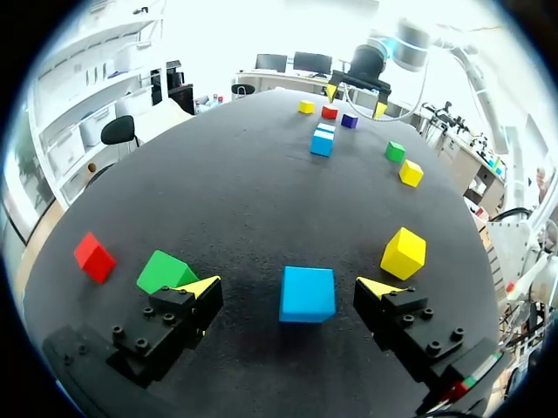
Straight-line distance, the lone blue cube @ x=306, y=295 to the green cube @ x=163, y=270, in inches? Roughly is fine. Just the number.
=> 4
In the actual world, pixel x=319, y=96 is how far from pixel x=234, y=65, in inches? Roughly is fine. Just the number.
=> 99
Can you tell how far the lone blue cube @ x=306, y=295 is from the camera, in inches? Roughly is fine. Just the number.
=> 4
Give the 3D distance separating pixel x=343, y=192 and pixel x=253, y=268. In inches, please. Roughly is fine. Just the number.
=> 5
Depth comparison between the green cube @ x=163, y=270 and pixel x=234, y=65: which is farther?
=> pixel x=234, y=65
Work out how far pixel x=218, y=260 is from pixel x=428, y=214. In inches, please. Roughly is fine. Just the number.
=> 11
